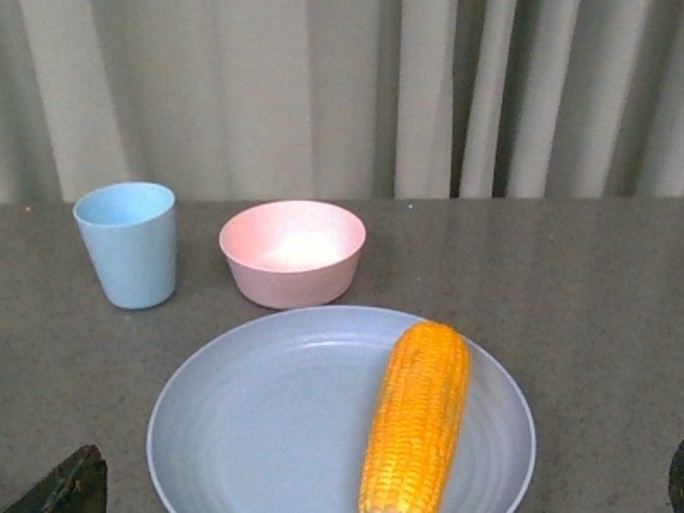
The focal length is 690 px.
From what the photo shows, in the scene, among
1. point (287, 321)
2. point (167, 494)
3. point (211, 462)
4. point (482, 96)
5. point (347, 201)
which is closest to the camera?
point (167, 494)

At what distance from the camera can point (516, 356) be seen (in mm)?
496

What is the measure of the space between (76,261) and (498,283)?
14.78 inches

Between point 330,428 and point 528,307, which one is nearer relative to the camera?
point 330,428

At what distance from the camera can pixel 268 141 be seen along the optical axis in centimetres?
69.3

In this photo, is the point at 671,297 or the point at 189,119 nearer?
the point at 671,297

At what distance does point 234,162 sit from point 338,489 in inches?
16.76

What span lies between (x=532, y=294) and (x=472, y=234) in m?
0.11

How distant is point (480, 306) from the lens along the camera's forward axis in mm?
552

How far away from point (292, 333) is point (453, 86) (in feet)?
1.06

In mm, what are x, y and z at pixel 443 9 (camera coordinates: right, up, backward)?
(89, 216, -618)

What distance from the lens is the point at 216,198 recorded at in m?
0.76

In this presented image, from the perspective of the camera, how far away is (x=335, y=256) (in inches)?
23.48

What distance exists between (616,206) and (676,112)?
0.11 metres

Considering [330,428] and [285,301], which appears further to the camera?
[285,301]

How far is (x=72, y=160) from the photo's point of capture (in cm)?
69.8

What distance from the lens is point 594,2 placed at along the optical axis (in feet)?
2.11

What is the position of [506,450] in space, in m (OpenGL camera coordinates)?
(0.095, -0.112, -0.390)

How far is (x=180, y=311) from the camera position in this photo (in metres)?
0.55

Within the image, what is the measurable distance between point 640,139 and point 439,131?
0.757 ft

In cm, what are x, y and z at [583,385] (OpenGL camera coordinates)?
(16.7, -8.9, -46.9)

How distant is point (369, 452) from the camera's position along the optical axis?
1.182ft

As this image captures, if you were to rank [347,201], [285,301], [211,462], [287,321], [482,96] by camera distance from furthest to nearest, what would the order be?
[347,201] → [482,96] → [285,301] → [287,321] → [211,462]
